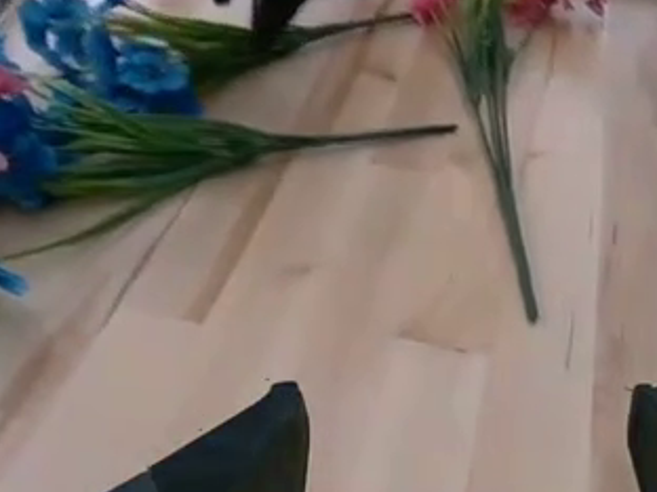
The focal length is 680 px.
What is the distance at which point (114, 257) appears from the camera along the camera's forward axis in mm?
355

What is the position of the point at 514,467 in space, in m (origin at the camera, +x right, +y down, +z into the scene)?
(0.073, 0.087, 0.255)

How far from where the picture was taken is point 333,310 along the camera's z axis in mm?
320

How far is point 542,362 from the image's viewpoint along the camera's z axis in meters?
0.290

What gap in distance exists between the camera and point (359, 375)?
29.3 cm

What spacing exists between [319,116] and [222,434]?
1.197ft

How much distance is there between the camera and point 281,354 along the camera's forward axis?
0.304 m

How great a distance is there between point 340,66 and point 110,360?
26.5 cm

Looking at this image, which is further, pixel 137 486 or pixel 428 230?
pixel 428 230

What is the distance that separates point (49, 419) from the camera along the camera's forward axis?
0.288 metres

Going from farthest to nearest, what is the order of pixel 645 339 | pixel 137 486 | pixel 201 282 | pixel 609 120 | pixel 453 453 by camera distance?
pixel 609 120 > pixel 201 282 > pixel 645 339 > pixel 453 453 > pixel 137 486

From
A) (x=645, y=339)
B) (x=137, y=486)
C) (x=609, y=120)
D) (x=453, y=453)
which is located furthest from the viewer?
(x=609, y=120)

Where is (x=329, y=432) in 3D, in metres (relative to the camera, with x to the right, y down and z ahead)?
(0.001, 0.075, 0.273)

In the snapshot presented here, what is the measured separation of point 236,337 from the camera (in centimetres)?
31.2

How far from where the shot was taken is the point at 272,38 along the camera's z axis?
467 mm

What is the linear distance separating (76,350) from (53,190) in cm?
10.4

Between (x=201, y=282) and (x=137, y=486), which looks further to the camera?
(x=201, y=282)

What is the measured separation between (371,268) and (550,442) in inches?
4.83

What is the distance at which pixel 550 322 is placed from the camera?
0.306 metres

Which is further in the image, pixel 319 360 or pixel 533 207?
pixel 533 207

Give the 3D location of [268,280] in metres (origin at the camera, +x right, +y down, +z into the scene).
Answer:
(-0.028, 0.017, 0.337)

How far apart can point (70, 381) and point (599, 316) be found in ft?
0.779

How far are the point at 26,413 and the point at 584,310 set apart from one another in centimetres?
24.8
